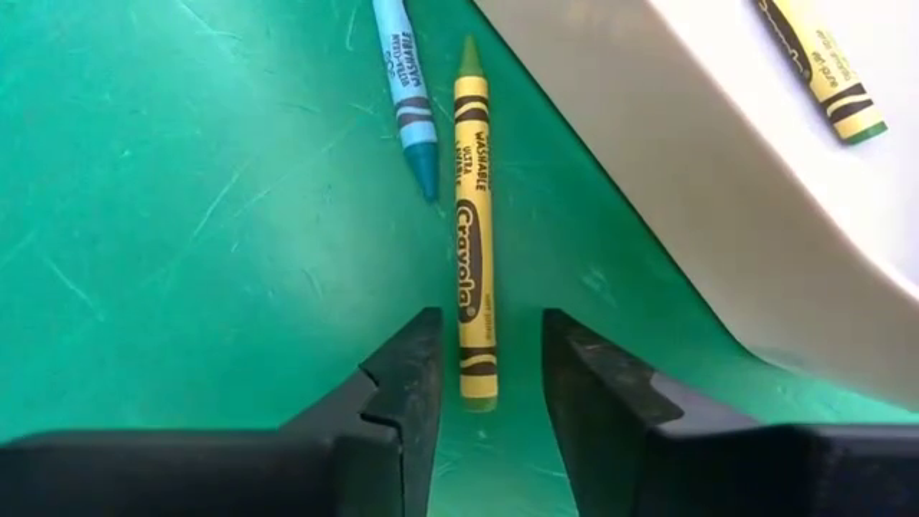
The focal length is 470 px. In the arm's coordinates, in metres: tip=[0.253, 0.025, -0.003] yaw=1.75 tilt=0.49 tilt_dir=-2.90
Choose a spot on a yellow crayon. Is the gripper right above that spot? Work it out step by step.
Yellow crayon: at (471, 229)
Going straight down, the gripper lands at: (501, 333)
Gap right in the image ~ -0.007 m
Gap up in the image ~ 0.024 m
Image right, in the arm's axes = (cos(yaw), sin(yaw)) = (cos(1.75), sin(1.75)) = (-0.178, 0.984)
Image up, in the arm's axes = (-sin(yaw), cos(yaw)) = (-0.984, -0.178)
Move = gap right * image right + gap up * image up = -0.007 * (-0.178, 0.984) + 0.024 * (-0.984, -0.178) = (-0.022, -0.011) m
Goal = tip + move = (0.253, 0.025) + (-0.022, -0.011) = (0.231, 0.014) m
Length of the move = sqrt((-0.022)**2 + (-0.011)**2) = 0.025 m
Lined up (within 0.02 m)? 0.025 >= 0.02, so no
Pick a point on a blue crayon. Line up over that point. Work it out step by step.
Blue crayon: at (405, 88)
Going straight down, the gripper lands at: (501, 333)
Gap right in the image ~ -0.023 m
Gap up in the image ~ 0.059 m
Image right, in the arm's axes = (cos(yaw), sin(yaw)) = (cos(1.75), sin(1.75)) = (-0.178, 0.984)
Image up, in the arm's axes = (-sin(yaw), cos(yaw)) = (-0.984, -0.178)
Move = gap right * image right + gap up * image up = -0.023 * (-0.178, 0.984) + 0.059 * (-0.984, -0.178) = (-0.054, -0.033) m
Goal = tip + move = (0.253, 0.025) + (-0.054, -0.033) = (0.199, -0.008) m
Length of the move = sqrt((-0.054)**2 + (-0.033)**2) = 0.063 m
Lined up before moving (within 0.02 m)? 0.063 >= 0.02, so no
